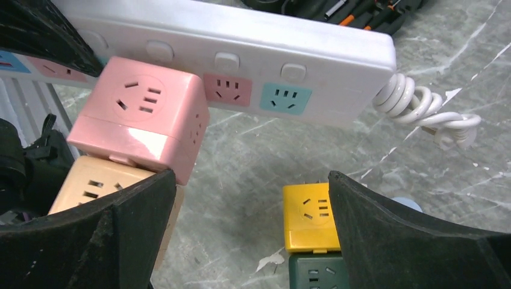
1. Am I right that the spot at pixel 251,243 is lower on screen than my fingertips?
Yep.
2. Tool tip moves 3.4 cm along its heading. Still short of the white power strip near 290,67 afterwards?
Yep.
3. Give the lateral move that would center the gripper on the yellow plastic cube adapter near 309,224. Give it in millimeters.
Just about 49 mm right.
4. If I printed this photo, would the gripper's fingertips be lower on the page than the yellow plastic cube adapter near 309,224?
Nope.
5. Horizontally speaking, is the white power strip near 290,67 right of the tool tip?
Yep.
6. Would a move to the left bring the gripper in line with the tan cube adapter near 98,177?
Yep.
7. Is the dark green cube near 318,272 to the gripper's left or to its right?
Pretty sure it's right.
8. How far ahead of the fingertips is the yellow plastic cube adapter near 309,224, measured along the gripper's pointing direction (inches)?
Roughly 0.5 in ahead of the tips.
